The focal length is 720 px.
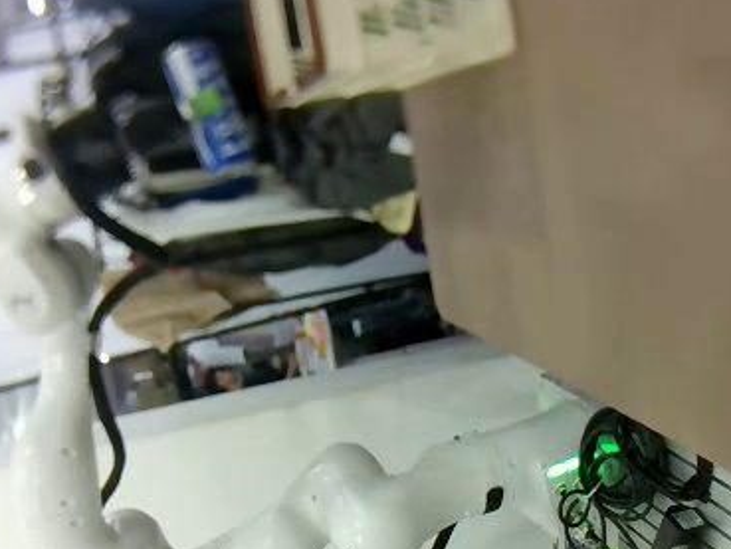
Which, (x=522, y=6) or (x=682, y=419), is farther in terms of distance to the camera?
(x=522, y=6)

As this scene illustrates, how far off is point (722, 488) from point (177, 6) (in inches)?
64.26

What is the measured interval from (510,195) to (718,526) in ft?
1.45

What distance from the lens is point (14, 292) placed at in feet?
2.31

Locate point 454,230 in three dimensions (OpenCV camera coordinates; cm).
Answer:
(11.9, -5.9, 96.5)

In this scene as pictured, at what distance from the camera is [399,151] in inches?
67.25

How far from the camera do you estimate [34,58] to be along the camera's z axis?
1779 mm

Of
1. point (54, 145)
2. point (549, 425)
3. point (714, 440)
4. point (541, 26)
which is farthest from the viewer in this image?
point (549, 425)

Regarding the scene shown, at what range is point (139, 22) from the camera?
167.6 cm

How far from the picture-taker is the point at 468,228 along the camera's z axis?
35.93 inches

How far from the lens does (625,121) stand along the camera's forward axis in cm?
54.8

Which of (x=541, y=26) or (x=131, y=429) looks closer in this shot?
(x=541, y=26)

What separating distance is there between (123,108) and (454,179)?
1088 millimetres

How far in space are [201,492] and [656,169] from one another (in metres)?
1.47

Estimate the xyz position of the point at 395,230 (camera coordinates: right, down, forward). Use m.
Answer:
(0.074, -0.110, 1.806)

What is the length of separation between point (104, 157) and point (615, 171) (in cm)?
49.9

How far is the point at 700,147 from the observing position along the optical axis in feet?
1.52

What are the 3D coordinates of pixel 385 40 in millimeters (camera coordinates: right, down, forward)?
(19, -218, 649)

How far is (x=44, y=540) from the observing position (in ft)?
2.38

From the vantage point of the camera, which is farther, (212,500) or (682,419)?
(212,500)

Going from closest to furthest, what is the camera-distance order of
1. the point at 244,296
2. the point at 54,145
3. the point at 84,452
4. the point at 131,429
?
the point at 54,145
the point at 84,452
the point at 131,429
the point at 244,296

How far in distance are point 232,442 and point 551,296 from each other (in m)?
1.17

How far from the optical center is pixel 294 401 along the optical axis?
69.71 inches
